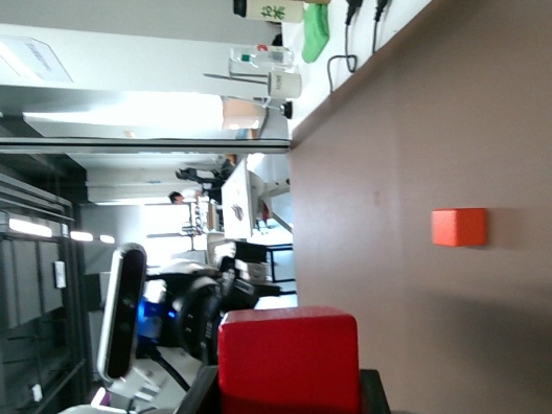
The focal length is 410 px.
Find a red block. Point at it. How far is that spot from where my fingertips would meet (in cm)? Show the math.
Where the fingertips would meet: at (293, 390), depth ≈ 16.4 cm
Red block: at (289, 366), depth ≈ 14.1 cm
Forward = object depth - fingertip depth = 14.1 - 16.4 = -2.3 cm
Right of the fingertips ≈ 0.0 cm
Down from the fingertips ≈ -1.7 cm
Distance = sqrt(forward^2 + right^2 + down^2) = sqrt((-2.3)^2 + 0.0^2 + (-1.7)^2) = 2.9 cm
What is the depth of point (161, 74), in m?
3.086
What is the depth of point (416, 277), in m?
0.714
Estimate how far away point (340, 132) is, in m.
1.023
